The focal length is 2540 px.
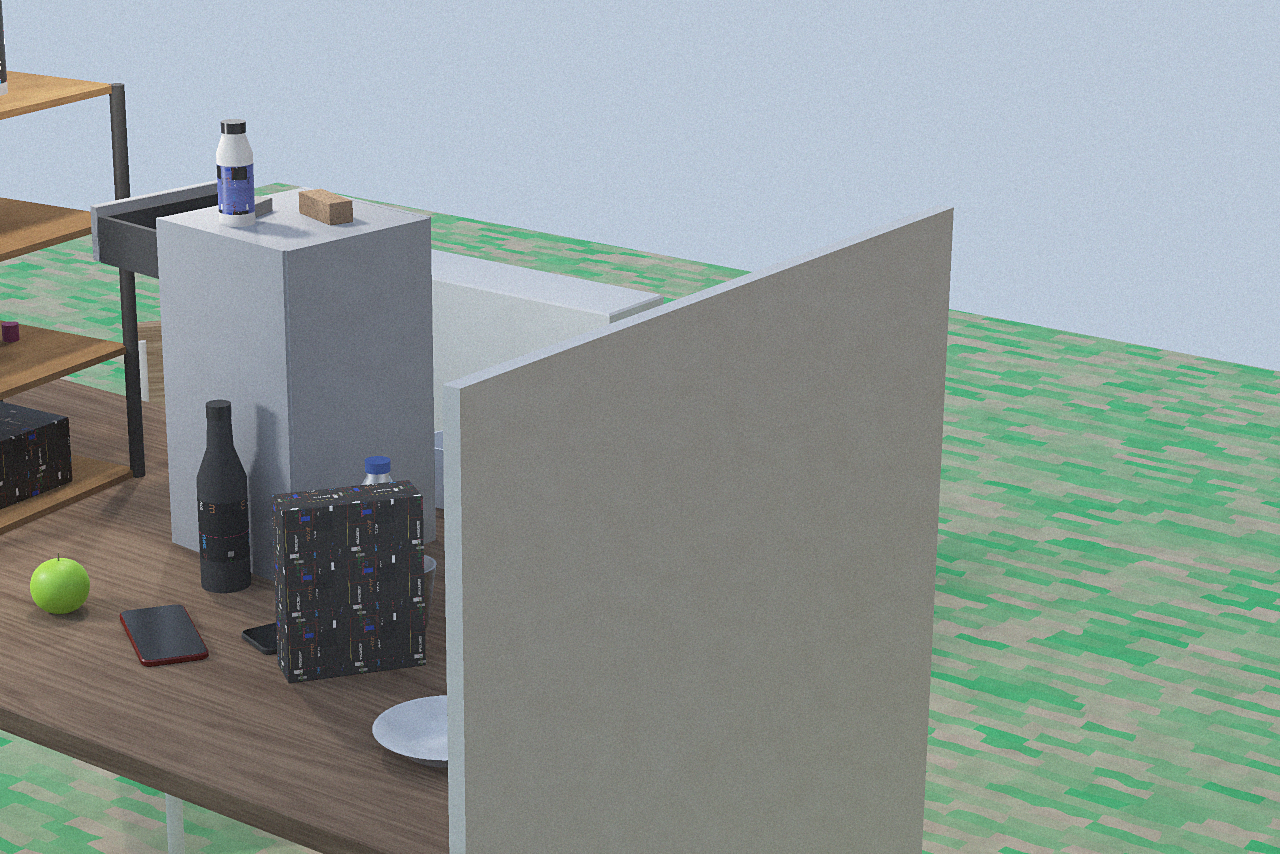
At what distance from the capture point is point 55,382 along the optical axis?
3875 millimetres

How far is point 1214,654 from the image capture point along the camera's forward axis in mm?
5265

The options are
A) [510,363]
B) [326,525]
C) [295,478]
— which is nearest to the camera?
[510,363]

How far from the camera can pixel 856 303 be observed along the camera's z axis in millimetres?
2764

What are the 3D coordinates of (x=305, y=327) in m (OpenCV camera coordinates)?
(-0.395, -0.117, 3.003)

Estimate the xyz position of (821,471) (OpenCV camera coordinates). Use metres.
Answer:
(0.198, 0.048, 2.773)

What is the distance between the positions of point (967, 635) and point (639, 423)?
2.995 meters

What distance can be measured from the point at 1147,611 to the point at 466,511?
11.364 feet

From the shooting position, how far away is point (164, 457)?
3.547 m

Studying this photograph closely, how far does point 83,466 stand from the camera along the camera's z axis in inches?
136.91

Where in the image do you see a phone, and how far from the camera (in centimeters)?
(163, 635), 292.5 centimeters

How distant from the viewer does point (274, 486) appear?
3.066 m

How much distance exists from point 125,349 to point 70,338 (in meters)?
0.089

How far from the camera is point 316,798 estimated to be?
255.4 centimetres

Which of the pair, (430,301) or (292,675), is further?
(430,301)

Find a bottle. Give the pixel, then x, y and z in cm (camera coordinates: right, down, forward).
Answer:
(222, 507), at (-49.8, 9.6, 303.7)

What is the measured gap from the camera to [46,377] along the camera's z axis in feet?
10.759

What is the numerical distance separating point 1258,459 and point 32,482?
3.904 metres

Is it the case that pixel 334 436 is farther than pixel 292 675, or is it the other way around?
pixel 334 436
